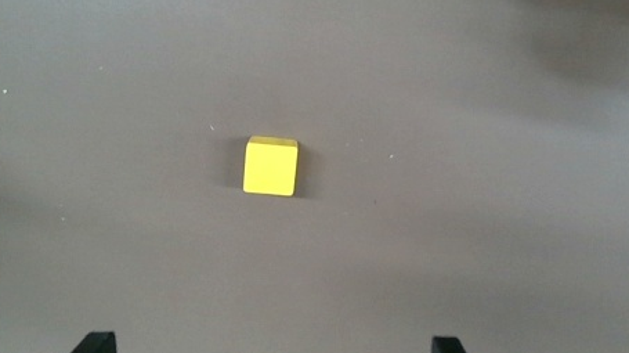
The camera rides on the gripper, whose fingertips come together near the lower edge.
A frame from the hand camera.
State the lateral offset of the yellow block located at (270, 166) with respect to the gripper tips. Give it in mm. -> left by 29
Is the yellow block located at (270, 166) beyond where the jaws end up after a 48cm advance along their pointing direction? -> Nope
